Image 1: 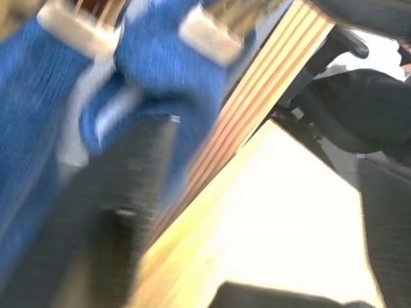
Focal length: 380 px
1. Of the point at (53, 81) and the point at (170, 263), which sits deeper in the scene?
the point at (170, 263)
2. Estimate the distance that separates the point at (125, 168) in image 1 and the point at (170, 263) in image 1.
about 32 cm
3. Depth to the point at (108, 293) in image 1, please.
about 7 cm
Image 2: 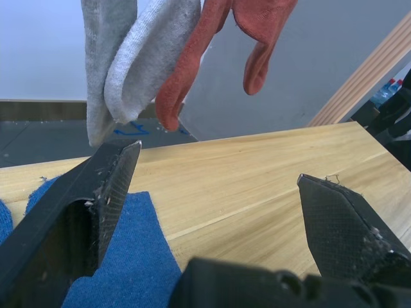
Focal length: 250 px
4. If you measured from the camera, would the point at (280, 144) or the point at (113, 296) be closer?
the point at (113, 296)
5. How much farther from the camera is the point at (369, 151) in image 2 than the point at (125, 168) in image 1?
41 cm
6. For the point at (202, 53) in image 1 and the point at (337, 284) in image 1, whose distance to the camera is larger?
the point at (337, 284) in image 1
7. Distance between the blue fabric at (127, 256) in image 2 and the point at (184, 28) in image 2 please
about 18 cm
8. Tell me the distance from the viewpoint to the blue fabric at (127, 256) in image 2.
about 20 cm
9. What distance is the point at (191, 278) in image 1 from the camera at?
about 37 cm
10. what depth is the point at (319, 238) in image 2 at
about 9 cm
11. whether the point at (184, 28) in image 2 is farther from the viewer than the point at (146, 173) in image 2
no
